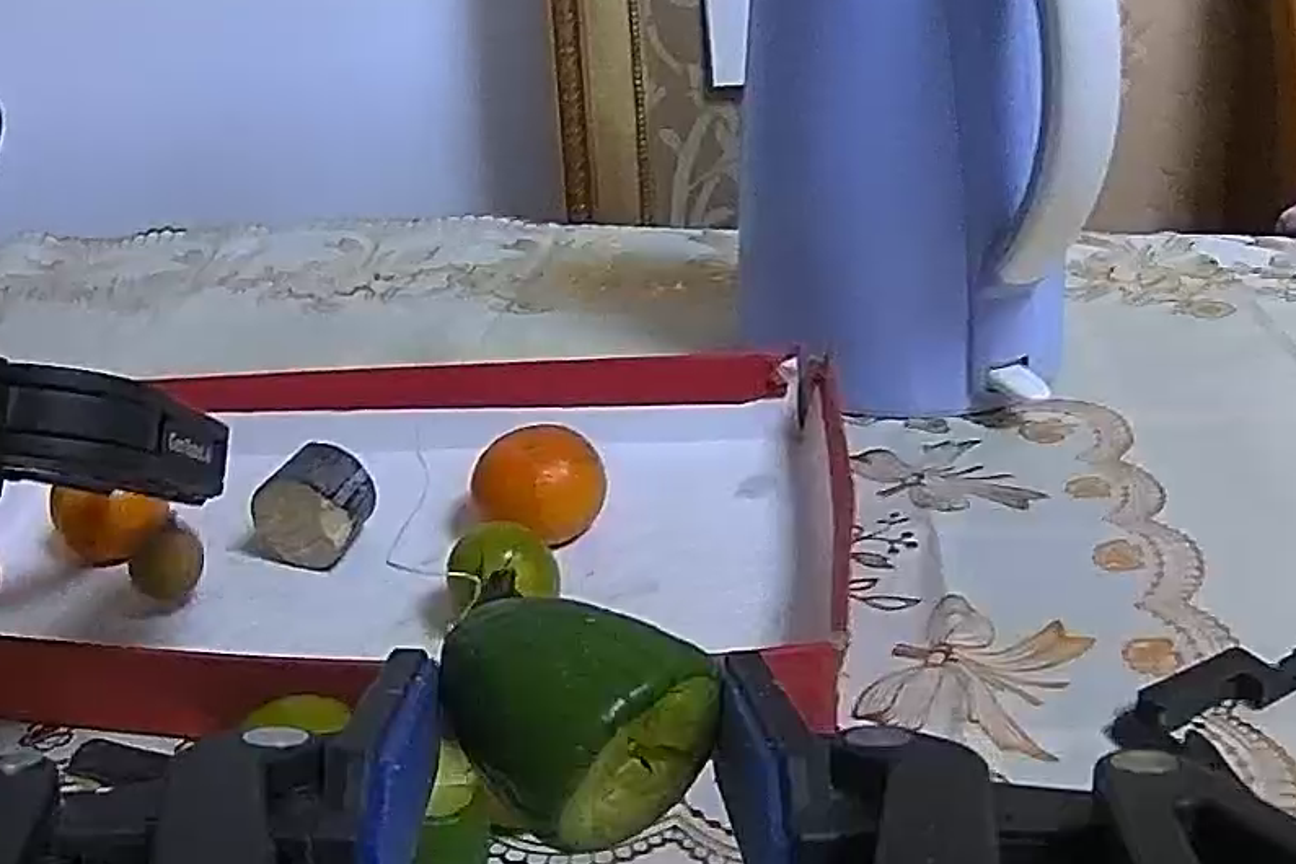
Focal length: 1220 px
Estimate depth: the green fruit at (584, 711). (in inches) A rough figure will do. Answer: Roughly 5 in from the viewpoint.
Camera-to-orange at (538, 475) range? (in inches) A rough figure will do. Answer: Looks like 16 in.
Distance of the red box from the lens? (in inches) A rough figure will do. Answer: Looks like 16 in.
